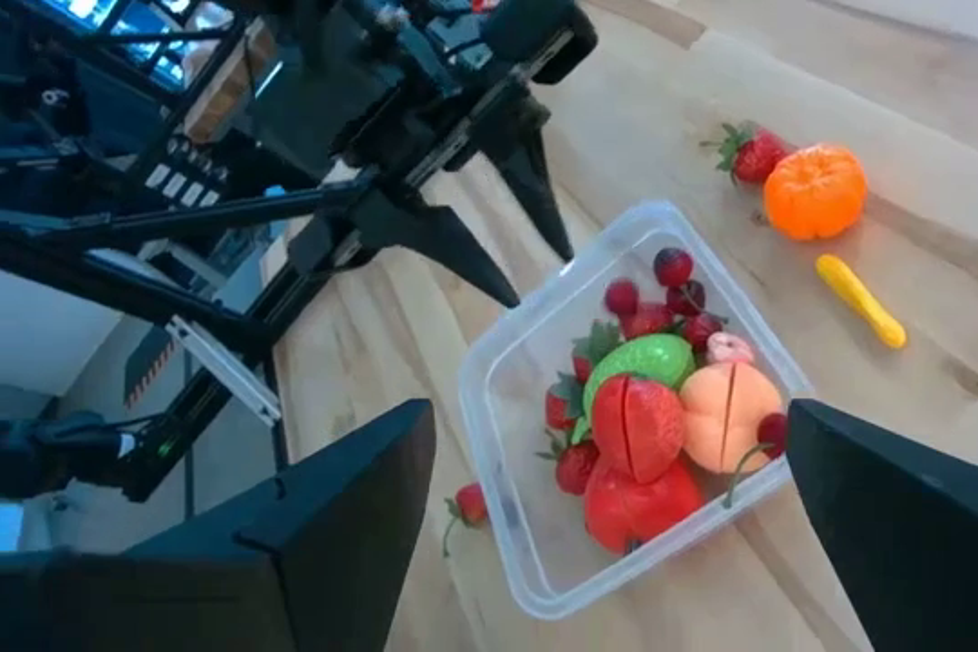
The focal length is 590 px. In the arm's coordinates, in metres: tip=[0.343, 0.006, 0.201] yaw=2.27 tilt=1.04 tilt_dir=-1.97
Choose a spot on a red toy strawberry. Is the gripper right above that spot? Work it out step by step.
Red toy strawberry: pixel (752, 147)
Going straight down, the gripper lands at: (895, 558)
Gap right in the picture ~ -0.014 m
Gap up in the picture ~ 0.226 m
Picture right, in the arm's axes = (cos(yaw), sin(yaw)) = (cos(2.27), sin(2.27)) = (-0.644, 0.765)
Picture up, in the arm's axes = (-sin(yaw), cos(yaw)) = (-0.765, -0.644)
Move = gap right * picture right + gap up * picture up = -0.014 * (-0.644, 0.765) + 0.226 * (-0.765, -0.644) = (-0.164, -0.156) m
Target = tip + move = (0.343, 0.006) + (-0.164, -0.156) = (0.179, -0.150) m
Length of the move = sqrt((-0.164)**2 + (-0.156)**2) = 0.226 m
Lined up (within 0.02 m)? 0.226 >= 0.02, so no
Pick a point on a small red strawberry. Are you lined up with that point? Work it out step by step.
Small red strawberry: pixel (672, 259)
Going straight down, the gripper lands at: (895, 558)
Gap right in the picture ~ -0.062 m
Gap up in the picture ~ 0.153 m
Picture right, in the arm's axes = (cos(yaw), sin(yaw)) = (cos(2.27), sin(2.27)) = (-0.644, 0.765)
Picture up, in the arm's axes = (-sin(yaw), cos(yaw)) = (-0.765, -0.644)
Move = gap right * picture right + gap up * picture up = -0.062 * (-0.644, 0.765) + 0.153 * (-0.765, -0.644) = (-0.077, -0.146) m
Target = tip + move = (0.343, 0.006) + (-0.077, -0.146) = (0.266, -0.140) m
Length of the move = sqrt((-0.077)**2 + (-0.146)**2) = 0.165 m
Lined up (within 0.02 m)? 0.165 >= 0.02, so no
